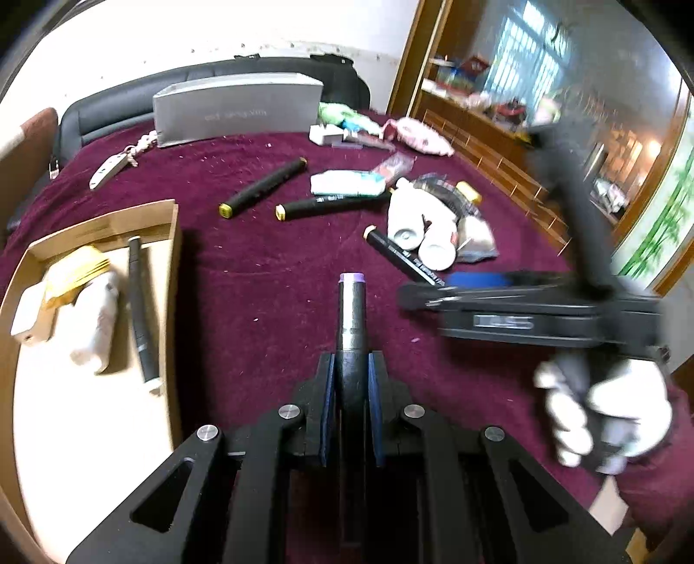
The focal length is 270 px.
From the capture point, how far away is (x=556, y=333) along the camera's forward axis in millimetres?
88

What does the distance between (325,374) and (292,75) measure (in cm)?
61.0

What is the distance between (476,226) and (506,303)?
0.178 meters

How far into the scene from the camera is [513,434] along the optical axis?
0.152m

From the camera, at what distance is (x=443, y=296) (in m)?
0.148

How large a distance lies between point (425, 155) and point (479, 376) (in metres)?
0.437

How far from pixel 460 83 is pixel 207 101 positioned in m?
1.169

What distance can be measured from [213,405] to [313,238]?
0.164 meters

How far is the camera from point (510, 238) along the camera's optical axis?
0.329 metres

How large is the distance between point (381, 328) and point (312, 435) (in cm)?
13.0

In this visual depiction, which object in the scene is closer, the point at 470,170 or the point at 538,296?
the point at 538,296

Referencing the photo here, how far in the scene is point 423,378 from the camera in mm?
172

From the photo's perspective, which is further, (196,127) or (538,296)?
(196,127)

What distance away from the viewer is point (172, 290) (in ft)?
0.495

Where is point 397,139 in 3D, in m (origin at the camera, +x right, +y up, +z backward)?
(0.101, 0.312, -0.469)

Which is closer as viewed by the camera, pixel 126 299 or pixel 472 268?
pixel 126 299

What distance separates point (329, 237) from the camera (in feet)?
0.798

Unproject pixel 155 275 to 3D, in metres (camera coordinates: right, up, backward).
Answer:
(-0.156, 0.015, -0.174)

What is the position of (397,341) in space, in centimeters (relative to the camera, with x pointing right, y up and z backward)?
(3.6, -3.4, -18.8)

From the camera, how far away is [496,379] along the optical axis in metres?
0.182

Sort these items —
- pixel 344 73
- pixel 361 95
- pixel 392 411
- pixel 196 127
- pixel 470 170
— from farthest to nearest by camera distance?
pixel 361 95 > pixel 344 73 > pixel 470 170 > pixel 196 127 > pixel 392 411

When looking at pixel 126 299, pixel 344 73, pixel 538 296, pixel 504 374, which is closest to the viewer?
pixel 538 296

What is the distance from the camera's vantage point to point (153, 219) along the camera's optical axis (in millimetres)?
179
